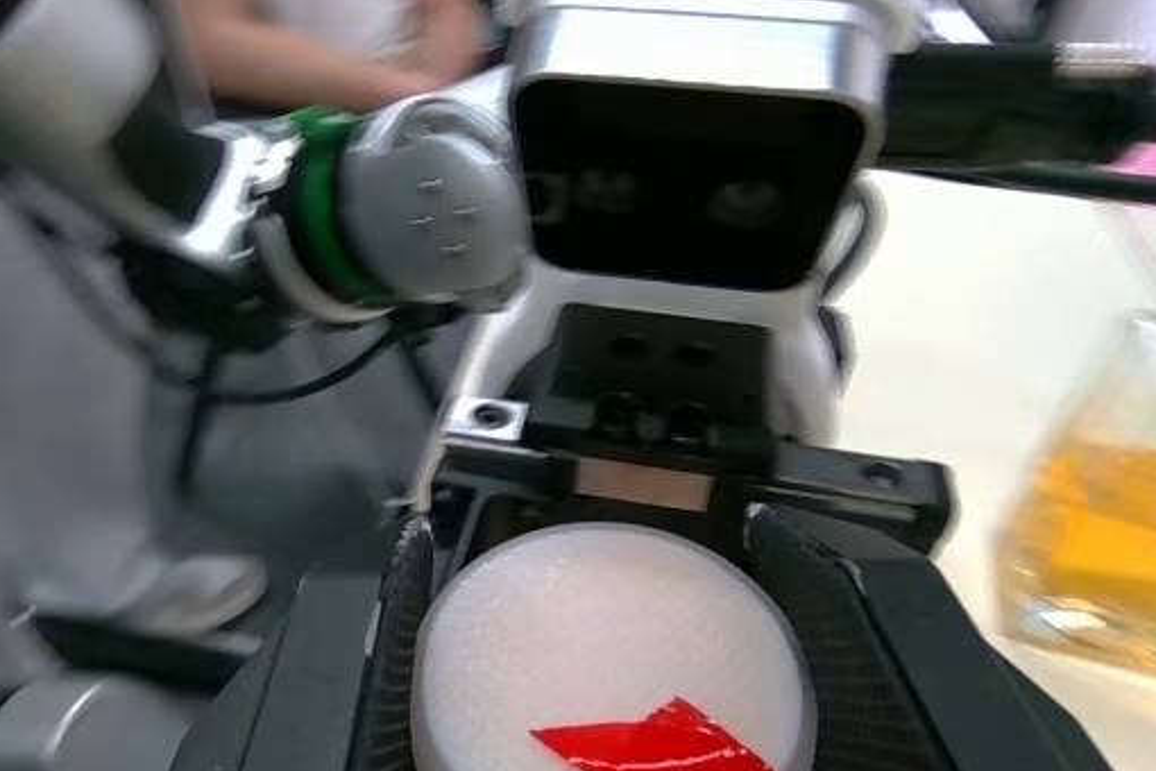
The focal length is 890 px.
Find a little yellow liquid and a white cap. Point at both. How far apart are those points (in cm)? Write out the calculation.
Little yellow liquid: at (1114, 552), depth: about 29.4 cm
White cap: at (585, 622), depth: about 8.2 cm
Gap in the image plane: about 19.6 cm
Depth gap = 29.4 - 8.2 = 21.2 cm
Distance = sqrt(gap in the image plane^2 + depth gap^2) = sqrt(19.6^2 + 21.2^2) = 28.9 cm
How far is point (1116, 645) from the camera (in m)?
0.315
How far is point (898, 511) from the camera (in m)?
0.116
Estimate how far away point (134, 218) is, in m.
0.284
